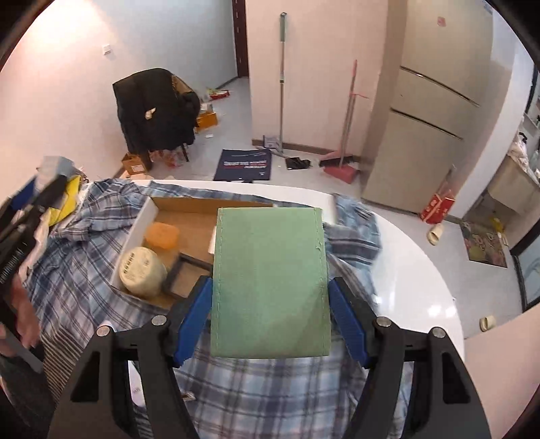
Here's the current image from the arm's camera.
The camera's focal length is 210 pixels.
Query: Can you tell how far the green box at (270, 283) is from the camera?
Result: It's about 11.7 cm away.
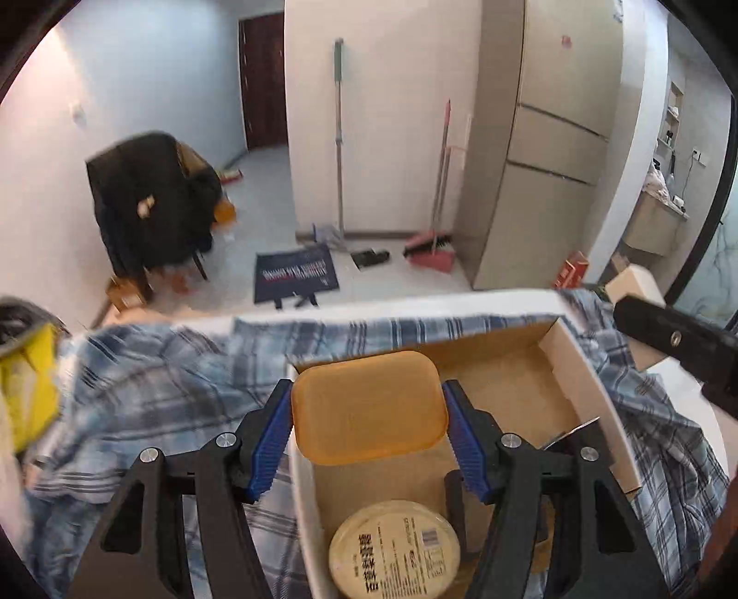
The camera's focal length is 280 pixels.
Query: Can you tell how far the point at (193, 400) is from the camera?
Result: It's about 19.4 cm away.
